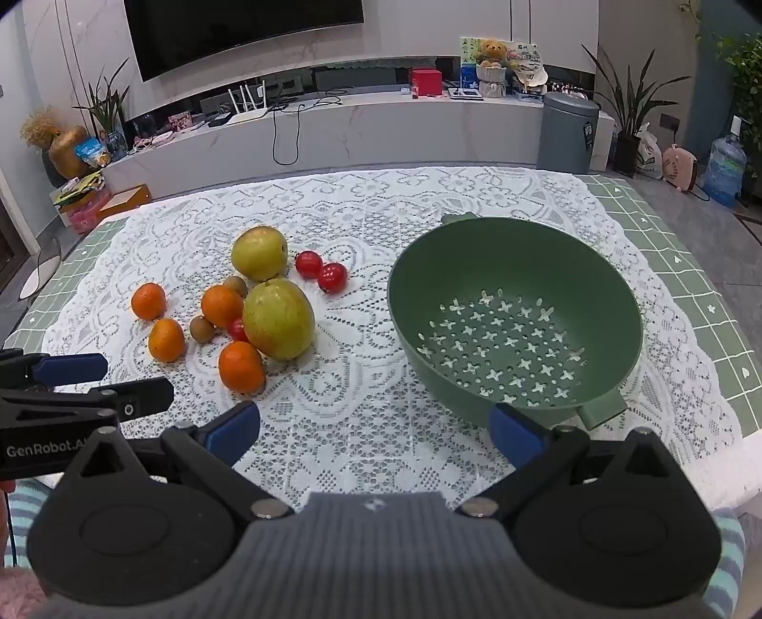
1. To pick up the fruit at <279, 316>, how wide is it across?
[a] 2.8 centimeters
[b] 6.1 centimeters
b
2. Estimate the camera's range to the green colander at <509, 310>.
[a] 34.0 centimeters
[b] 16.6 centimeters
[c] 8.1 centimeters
a
